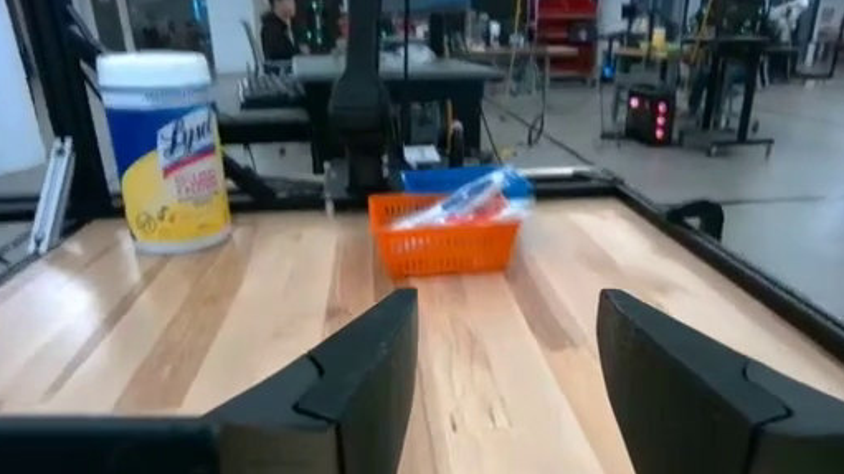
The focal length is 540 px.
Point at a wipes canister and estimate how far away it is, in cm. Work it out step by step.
Location: (154, 83)
Endpoints: (151, 53), (179, 251)
Size in the image = √((179 - 151)² + (251 - 53)²) = 200 px
Physical size ≈ 20.8 cm
Depth = focal length × physical size / size in the image = 540 × 20.8 / 200 = 56.2 cm
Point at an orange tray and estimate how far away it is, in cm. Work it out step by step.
Location: (455, 248)
Endpoints: (374, 235), (516, 235)
Size in the image = 516 - 374 = 142 px
Physical size ≈ 13.7 cm
Depth = focal length × physical size / size in the image = 540 × 13.7 / 142 = 52.1 cm
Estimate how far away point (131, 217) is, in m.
0.581
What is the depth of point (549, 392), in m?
0.376
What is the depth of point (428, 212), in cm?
56.1
